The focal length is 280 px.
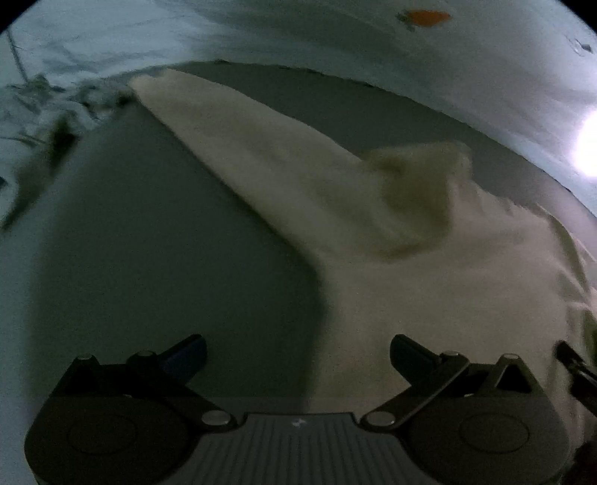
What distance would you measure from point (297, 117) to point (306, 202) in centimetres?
13.3

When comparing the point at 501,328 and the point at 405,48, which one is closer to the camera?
the point at 501,328

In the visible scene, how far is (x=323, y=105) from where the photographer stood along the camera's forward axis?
0.303 metres

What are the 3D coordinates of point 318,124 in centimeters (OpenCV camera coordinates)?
(2.2, -16.0, 27.9)

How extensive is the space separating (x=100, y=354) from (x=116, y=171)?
17.5 cm

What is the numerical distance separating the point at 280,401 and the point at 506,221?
0.293m

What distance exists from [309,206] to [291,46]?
0.283 metres

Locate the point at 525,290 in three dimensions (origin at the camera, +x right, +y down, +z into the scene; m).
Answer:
(0.219, 0.021, 0.203)

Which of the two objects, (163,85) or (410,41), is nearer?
(410,41)

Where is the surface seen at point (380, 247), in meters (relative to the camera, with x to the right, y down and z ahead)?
(0.062, -0.016, 0.205)

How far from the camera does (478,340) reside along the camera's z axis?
17.4 centimetres

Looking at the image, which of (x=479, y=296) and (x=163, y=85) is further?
(x=163, y=85)

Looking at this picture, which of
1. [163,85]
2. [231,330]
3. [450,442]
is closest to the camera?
[450,442]

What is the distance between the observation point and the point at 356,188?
0.230m

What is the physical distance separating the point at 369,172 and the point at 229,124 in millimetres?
154

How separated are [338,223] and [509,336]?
6.82 inches

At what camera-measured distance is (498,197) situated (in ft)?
0.886

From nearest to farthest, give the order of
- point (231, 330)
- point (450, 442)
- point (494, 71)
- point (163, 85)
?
point (450, 442) < point (231, 330) < point (494, 71) < point (163, 85)

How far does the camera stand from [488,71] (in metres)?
0.234

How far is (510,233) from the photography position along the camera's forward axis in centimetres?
23.8

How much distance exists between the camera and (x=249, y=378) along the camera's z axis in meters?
0.152

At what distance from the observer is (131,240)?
0.185m

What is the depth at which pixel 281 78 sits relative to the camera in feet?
1.090
